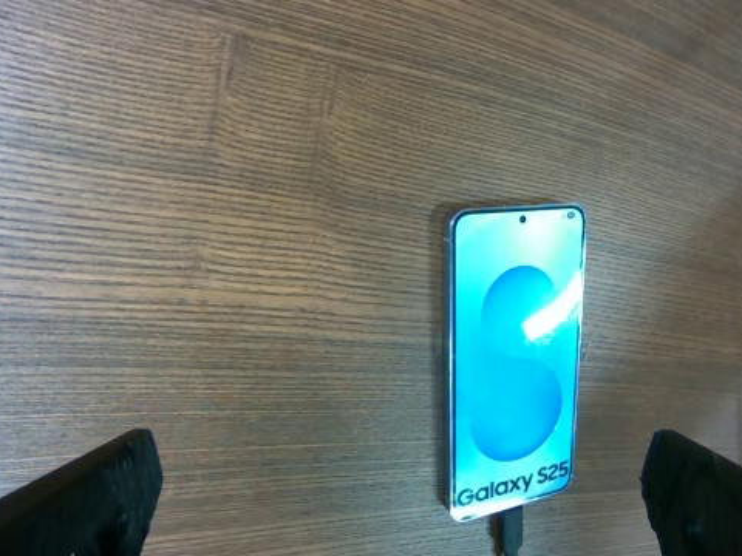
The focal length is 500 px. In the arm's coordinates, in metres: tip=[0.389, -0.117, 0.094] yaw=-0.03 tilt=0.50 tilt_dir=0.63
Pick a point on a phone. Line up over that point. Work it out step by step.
Phone: at (515, 264)
Where the gripper would land: (292, 325)
Gap right in the image ≈ 0.095 m
Gap up in the image ≈ 0.021 m
Image right, in the arm's axes = (cos(yaw), sin(yaw)) = (cos(-0.03), sin(-0.03)) = (1.000, -0.030)
Image up, in the arm's axes = (-sin(yaw), cos(yaw)) = (0.030, 1.000)
Move = gap right × image right + gap up × image up = 0.095 × (1.000, -0.030) + 0.021 × (0.030, 1.000) = (0.096, 0.018) m
New position = tip + move = (0.389, -0.117) + (0.096, 0.018) = (0.485, -0.099) m
Length of the move = √(0.096² + 0.018²) = 0.098 m
Lined up before moving (within 0.02 m)? 0.098 ≥ 0.02, so no
